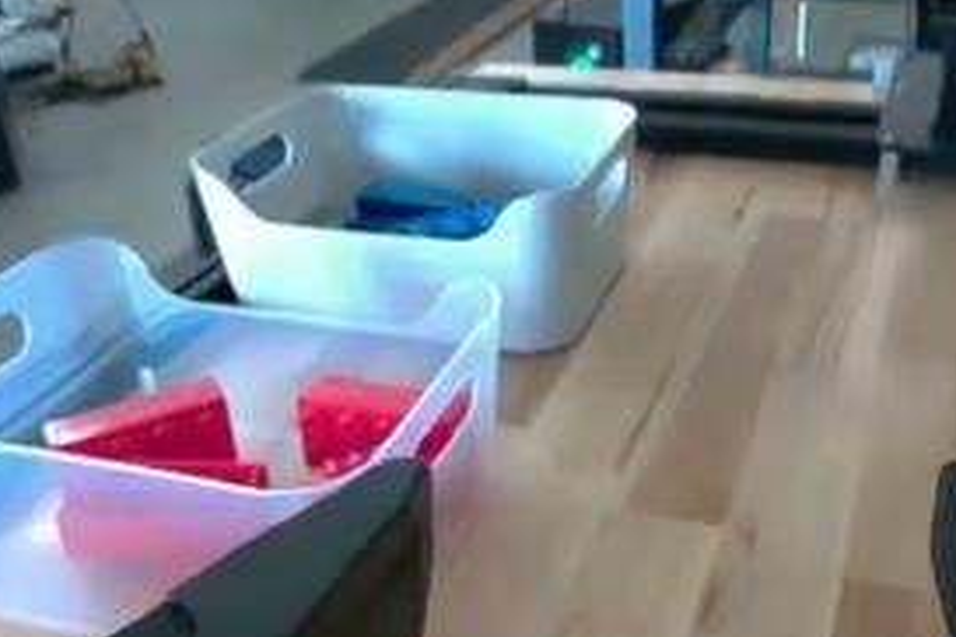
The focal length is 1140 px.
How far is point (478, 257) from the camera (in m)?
0.491
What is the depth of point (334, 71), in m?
3.759
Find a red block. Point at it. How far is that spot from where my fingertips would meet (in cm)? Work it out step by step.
Where the fingertips would meet: at (704, 519), depth ≈ 11.0 cm
Red block: at (152, 428), depth ≈ 41.8 cm
Ahead = object depth - fingertip depth = 41.8 - 11.0 = 30.8 cm
Right of the fingertips ≈ -17.5 cm
Down from the fingertips ≈ 2.1 cm
Total distance = sqrt(ahead^2 + right^2 + down^2) = sqrt(30.8^2 + (-17.5)^2 + 2.1^2) = 35.5 cm
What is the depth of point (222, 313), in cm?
46.5
